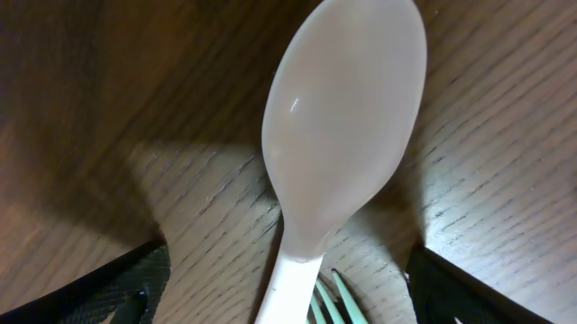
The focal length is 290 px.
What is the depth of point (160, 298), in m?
0.09
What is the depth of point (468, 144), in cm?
7.5
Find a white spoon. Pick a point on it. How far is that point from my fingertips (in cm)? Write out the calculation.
Where the fingertips would meet: at (285, 267), depth ≈ 9.5 cm
White spoon: at (345, 94), depth ≈ 6.2 cm
Ahead = object depth - fingertip depth = 6.2 - 9.5 = -3.3 cm
Right of the fingertips ≈ 1.3 cm
Down from the fingertips ≈ -4.9 cm
Distance = sqrt(ahead^2 + right^2 + down^2) = sqrt((-3.3)^2 + 1.3^2 + (-4.9)^2) = 6.0 cm
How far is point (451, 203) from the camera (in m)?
0.08
